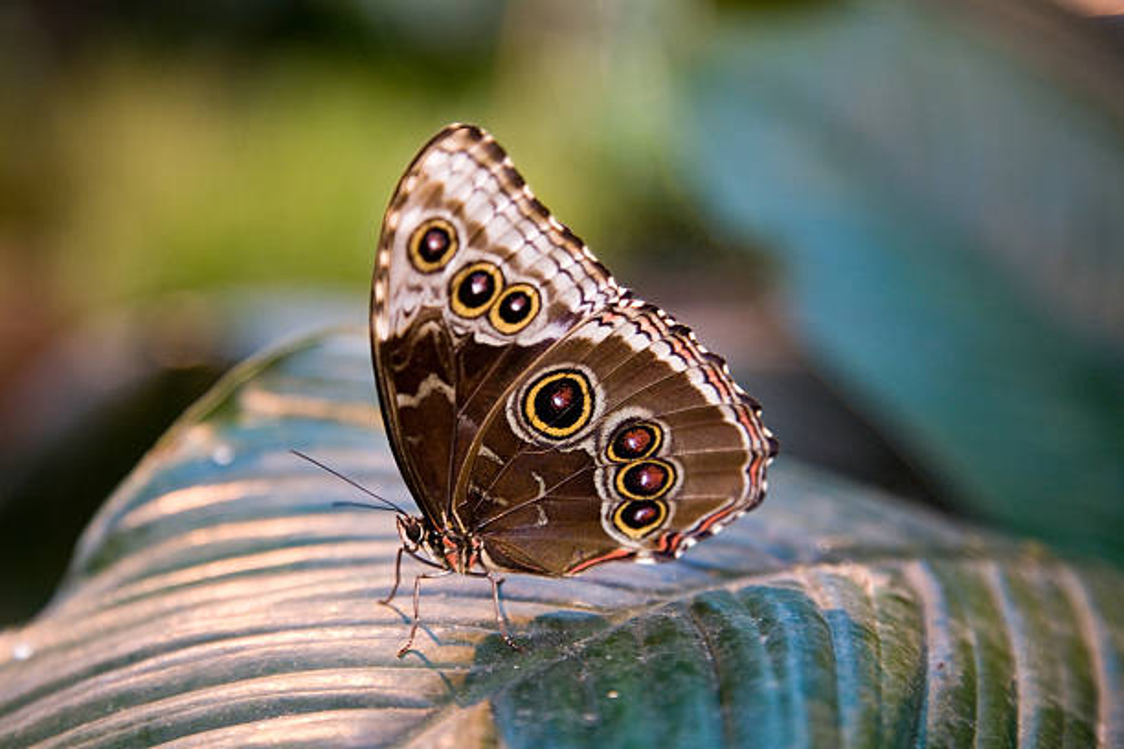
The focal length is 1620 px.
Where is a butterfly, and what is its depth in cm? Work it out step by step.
Location: (540, 390)
Edges: (397, 188), (662, 558)
Size in the image = sqrt((662 - 397)^2 + (558 - 188)^2) = 455 px
Actual size: about 7.3 cm
Depth = focal length * actual size / size in the image = 1620 * 7.3 / 455 = 26.0 cm
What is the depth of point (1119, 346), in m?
0.361
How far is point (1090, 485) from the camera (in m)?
0.351
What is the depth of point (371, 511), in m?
0.279
